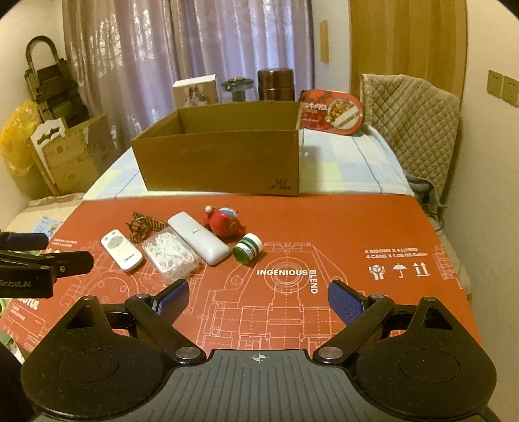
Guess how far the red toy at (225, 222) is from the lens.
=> 13.7 inches.
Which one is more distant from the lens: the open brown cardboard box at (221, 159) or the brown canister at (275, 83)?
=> The brown canister.
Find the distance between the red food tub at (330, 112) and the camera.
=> 25.0 inches.
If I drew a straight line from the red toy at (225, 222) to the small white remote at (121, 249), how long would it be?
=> 7.1 inches.
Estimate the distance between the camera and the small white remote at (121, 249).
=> 13.7 inches.
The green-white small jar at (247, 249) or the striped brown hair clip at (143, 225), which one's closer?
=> The green-white small jar.
